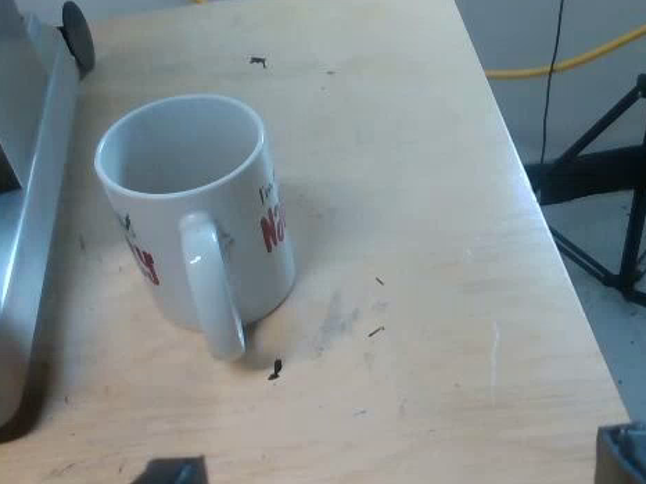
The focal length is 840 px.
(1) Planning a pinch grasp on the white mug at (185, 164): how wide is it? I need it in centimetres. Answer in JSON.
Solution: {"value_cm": 7.8}
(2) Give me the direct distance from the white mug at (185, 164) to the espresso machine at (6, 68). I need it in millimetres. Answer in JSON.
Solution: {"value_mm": 118}
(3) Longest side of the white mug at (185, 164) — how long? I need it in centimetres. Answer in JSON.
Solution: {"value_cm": 12.2}
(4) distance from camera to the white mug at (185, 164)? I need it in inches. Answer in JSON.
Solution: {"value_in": 17.9}
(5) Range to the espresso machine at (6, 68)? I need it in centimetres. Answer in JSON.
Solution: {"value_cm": 47.4}
